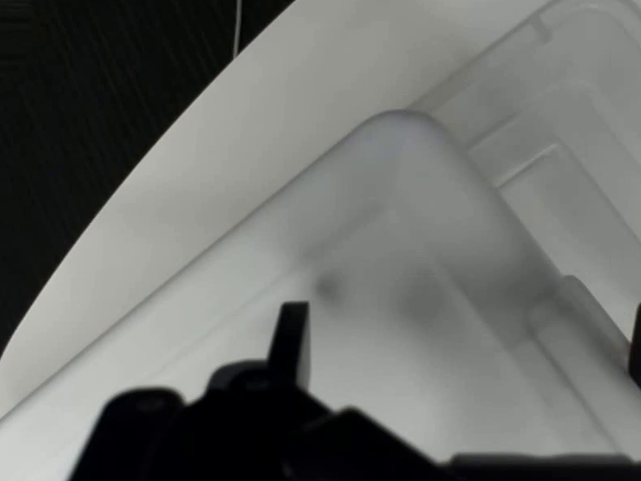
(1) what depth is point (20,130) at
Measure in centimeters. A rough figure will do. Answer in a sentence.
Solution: The distance between the lens and point (20,130) is 139 cm.
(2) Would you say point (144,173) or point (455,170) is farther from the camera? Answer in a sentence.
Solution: In this photo, of point (144,173) and point (455,170), the more distant one is point (144,173).
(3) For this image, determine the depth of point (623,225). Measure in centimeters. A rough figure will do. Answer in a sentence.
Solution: The depth of point (623,225) is 27 cm.
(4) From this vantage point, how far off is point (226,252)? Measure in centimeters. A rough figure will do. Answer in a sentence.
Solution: The camera is separated from point (226,252) by 17 cm.
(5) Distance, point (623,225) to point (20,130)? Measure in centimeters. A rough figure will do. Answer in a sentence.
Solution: The direct distance between point (623,225) and point (20,130) works out to 140 cm.
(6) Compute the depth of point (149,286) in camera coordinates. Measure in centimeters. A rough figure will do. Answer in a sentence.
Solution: The distance between the lens and point (149,286) is 36 cm.
